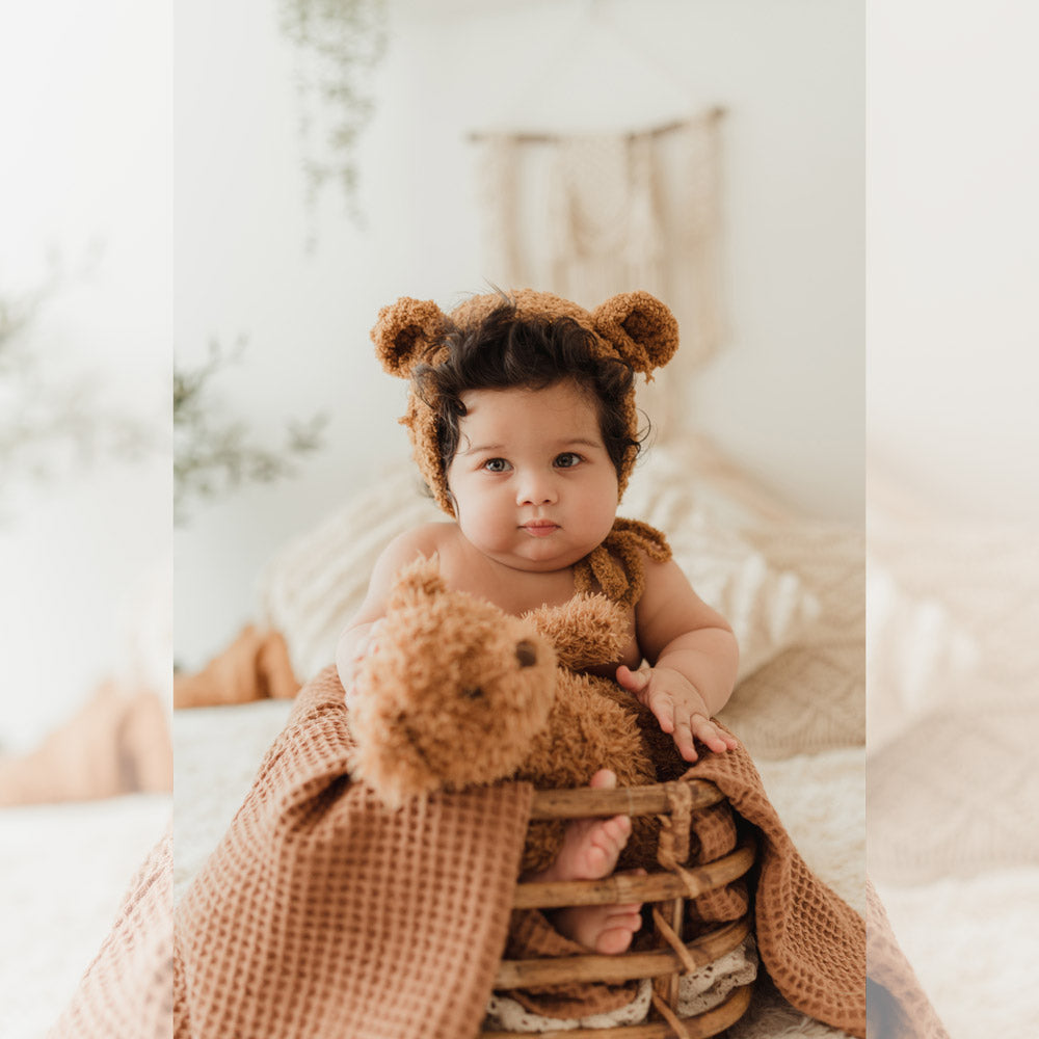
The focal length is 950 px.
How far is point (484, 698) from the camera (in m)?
0.616
